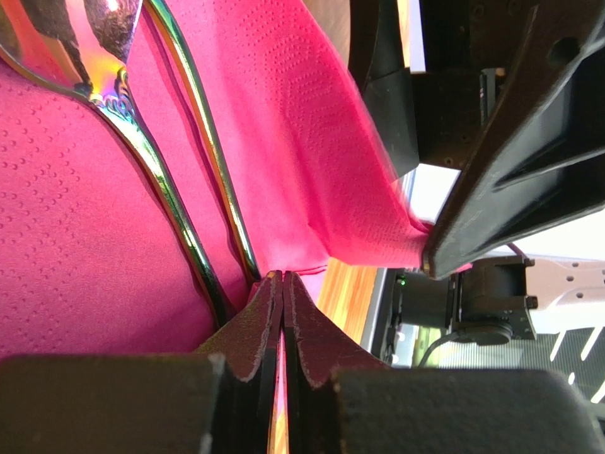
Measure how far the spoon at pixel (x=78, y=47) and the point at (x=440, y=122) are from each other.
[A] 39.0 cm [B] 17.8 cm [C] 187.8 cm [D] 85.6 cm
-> B
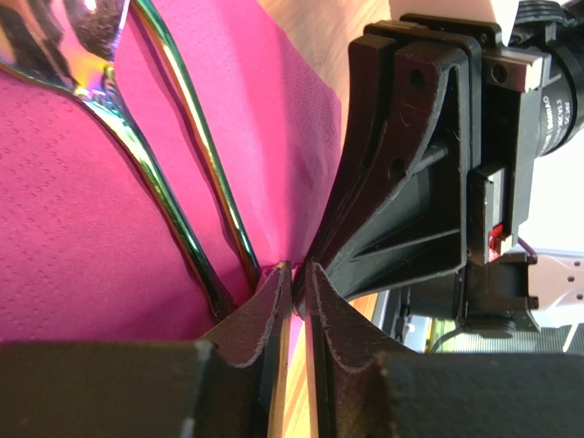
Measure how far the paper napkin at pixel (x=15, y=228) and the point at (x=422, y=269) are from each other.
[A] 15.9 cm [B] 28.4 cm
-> A
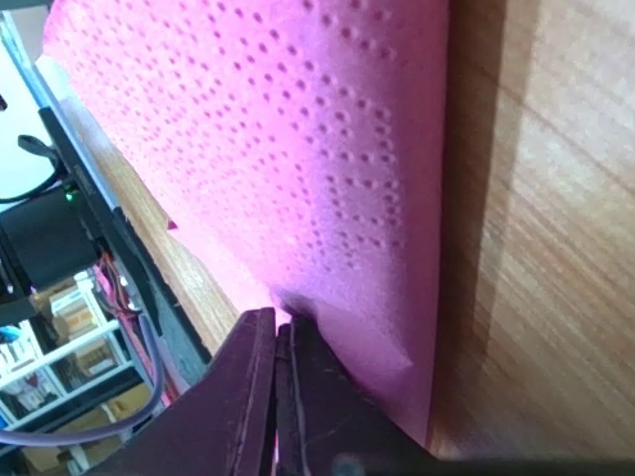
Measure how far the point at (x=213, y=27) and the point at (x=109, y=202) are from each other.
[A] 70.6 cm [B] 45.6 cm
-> B
